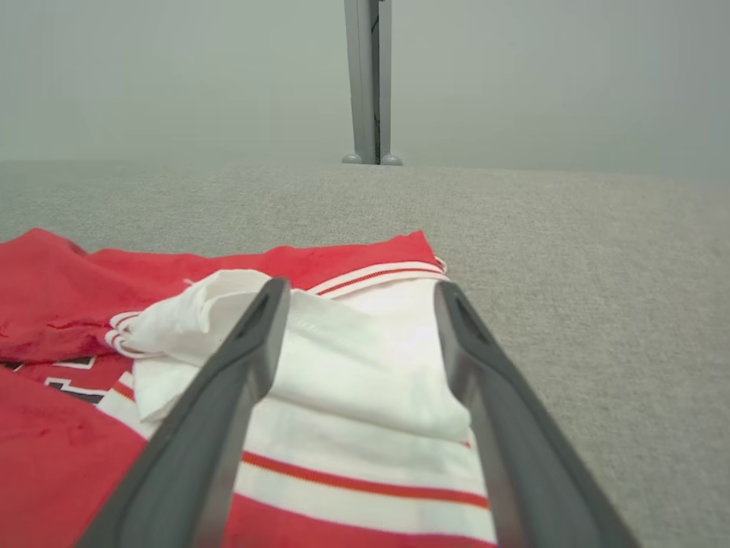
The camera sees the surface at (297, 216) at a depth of 28 cm.
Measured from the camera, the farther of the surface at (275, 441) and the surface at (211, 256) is the surface at (211, 256).
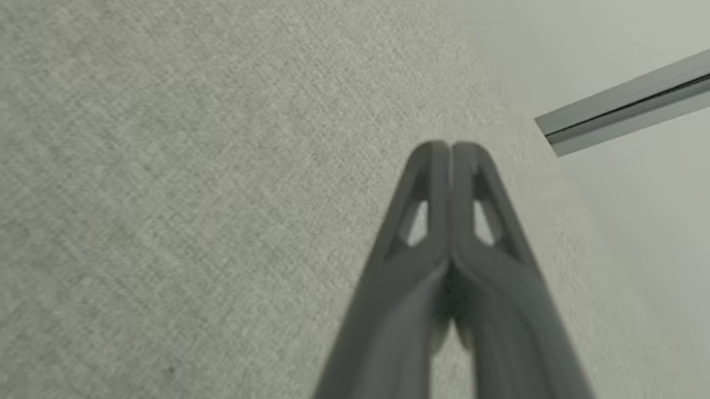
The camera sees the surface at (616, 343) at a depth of 38 cm.
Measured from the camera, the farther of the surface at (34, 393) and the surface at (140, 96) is the surface at (140, 96).
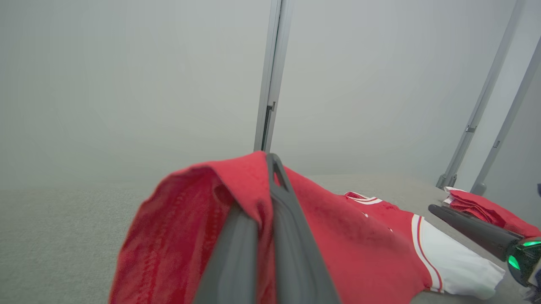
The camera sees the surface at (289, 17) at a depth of 64 cm.
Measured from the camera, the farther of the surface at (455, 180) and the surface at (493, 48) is the surface at (455, 180).
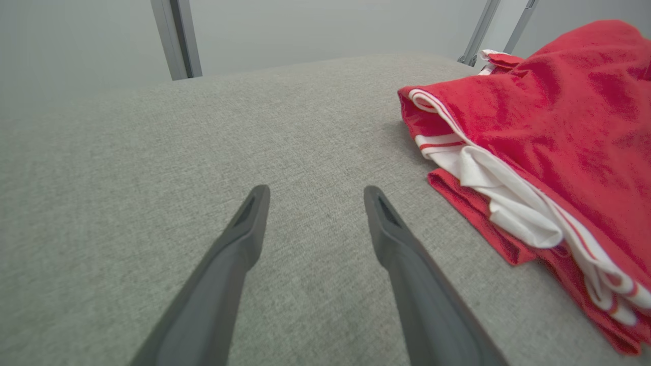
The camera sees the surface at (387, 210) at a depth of 9 cm.
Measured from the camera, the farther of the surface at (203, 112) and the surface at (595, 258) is the surface at (203, 112).
